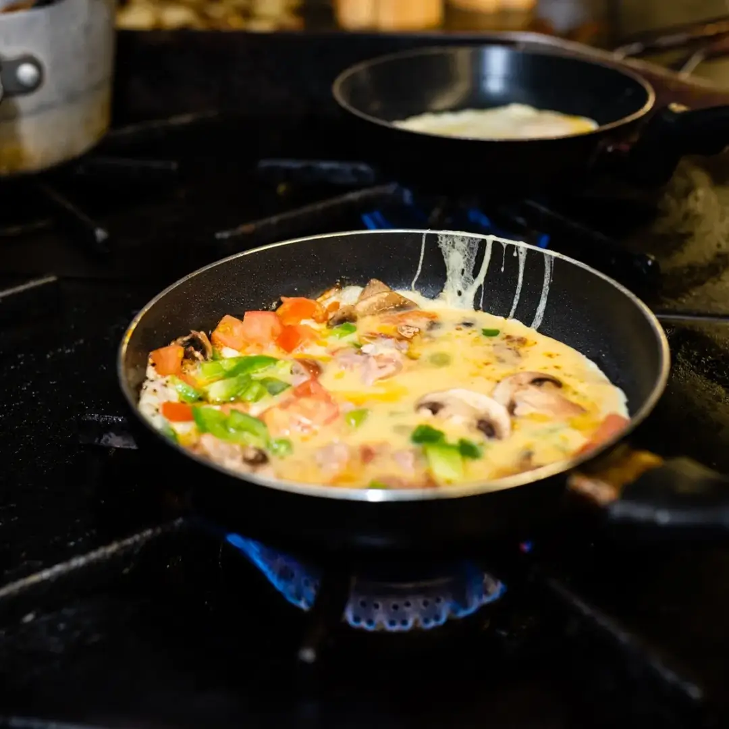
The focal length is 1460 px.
Say the depth of the green bell pepper piece at (227, 389). (Unit: cm) Number only.
=> 58.5
Compute the depth of the diced tomato at (302, 410) in camera coordinates. (Unit: cm) Number only.
=> 55.8
the depth at the pan rim at (410, 495), in cm? Number only.
=> 47.0
Q: distance between the green bell pepper piece at (227, 389) and the pan rim at (410, 495), in cm? Number only.
=> 13.8
The spot at pixel (546, 150) closer than the sliced mushroom at (468, 411)?
=> no
